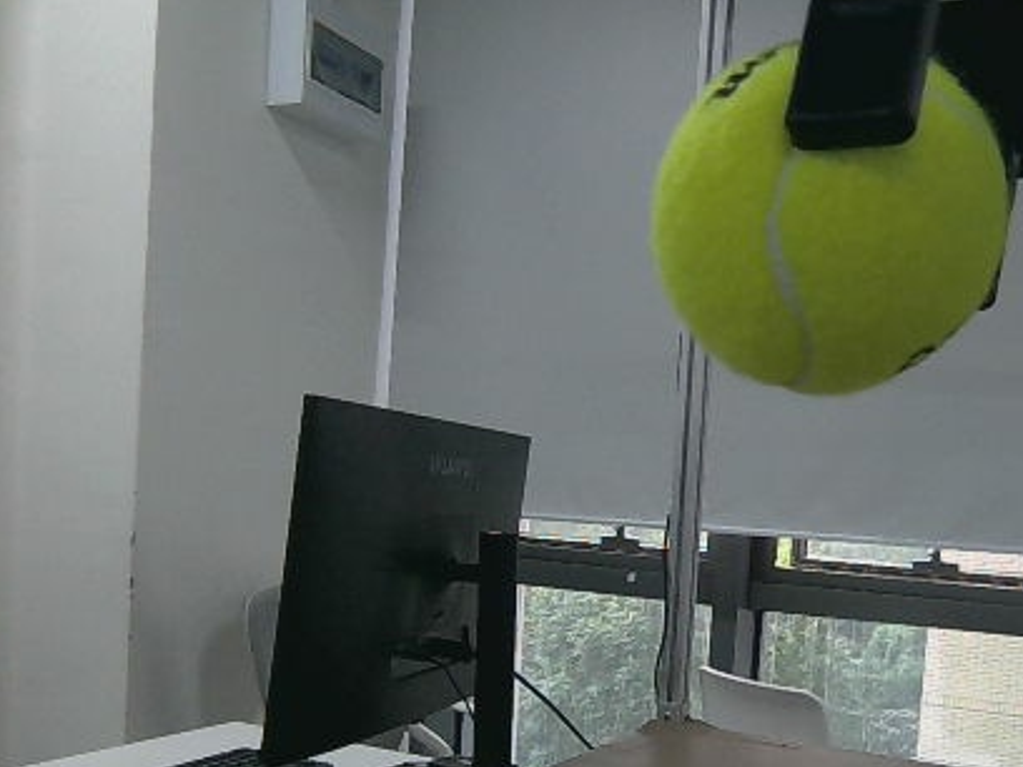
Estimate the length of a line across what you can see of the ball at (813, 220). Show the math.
Real size ~ 6.7 cm
Endpoints: (654, 204), (1003, 241)
Size in the image = sqrt((1003 - 654)**2 + (241 - 204)**2) = 351 px
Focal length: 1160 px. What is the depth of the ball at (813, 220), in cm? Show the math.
Distance from the camera = focal length * real size / size in the image = 1160 * 6.7 / 351 = 22.1 cm
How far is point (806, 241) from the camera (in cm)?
20.8
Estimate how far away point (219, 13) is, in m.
2.28
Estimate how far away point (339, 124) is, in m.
2.58
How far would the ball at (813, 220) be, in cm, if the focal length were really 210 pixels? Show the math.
Distance from the camera = focal length * real size / size in the image = 210 * 6.7 / 351 = 4.0 cm
